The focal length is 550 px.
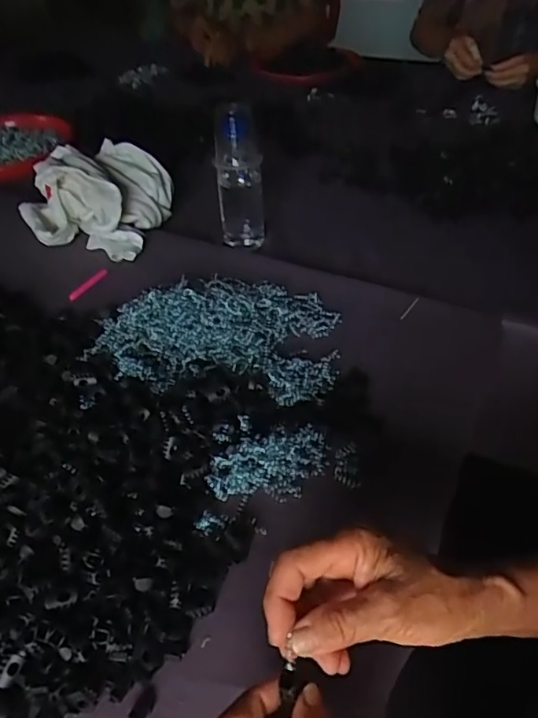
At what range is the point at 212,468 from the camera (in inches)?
18.69

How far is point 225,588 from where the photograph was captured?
41.1 centimetres

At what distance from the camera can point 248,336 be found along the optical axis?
59.7 cm

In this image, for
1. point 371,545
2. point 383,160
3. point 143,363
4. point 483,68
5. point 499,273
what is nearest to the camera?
point 371,545

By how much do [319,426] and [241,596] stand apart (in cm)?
16.6

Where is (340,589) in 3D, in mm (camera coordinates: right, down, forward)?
(41, 131, 315)

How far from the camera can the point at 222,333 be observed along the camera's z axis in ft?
1.972

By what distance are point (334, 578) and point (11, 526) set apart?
0.854ft

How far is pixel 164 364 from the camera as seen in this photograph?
58.0cm

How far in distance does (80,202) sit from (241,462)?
1.573 feet

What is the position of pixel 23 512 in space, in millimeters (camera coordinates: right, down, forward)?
(-193, 121, 436)

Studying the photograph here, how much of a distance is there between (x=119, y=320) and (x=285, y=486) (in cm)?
27.2

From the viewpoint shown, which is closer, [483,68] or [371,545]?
[371,545]

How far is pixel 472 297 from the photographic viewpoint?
796mm

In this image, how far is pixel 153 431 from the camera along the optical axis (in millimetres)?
485

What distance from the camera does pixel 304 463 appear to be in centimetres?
48.6

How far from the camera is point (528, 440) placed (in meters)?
0.737

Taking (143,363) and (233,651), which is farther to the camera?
(143,363)

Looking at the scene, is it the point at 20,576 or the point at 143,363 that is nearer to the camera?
the point at 20,576

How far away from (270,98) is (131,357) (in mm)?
740

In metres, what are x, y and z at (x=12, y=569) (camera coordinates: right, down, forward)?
(-0.189, 0.155, 0.408)

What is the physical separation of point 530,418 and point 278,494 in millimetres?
407

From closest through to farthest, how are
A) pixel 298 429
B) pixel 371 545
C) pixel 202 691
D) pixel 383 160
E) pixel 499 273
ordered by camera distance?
pixel 371 545 < pixel 202 691 < pixel 298 429 < pixel 499 273 < pixel 383 160
